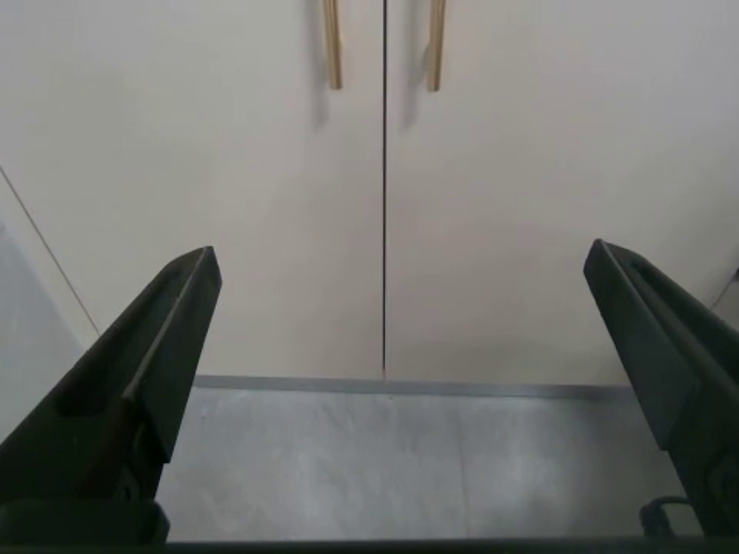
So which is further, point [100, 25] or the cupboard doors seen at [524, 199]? the cupboard doors seen at [524, 199]
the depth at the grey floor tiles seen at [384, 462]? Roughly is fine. 81 cm
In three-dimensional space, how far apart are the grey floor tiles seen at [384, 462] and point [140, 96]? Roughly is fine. 63 cm
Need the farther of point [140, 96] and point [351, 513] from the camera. point [351, 513]
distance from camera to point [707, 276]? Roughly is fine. 59 cm
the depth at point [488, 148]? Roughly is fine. 48 cm
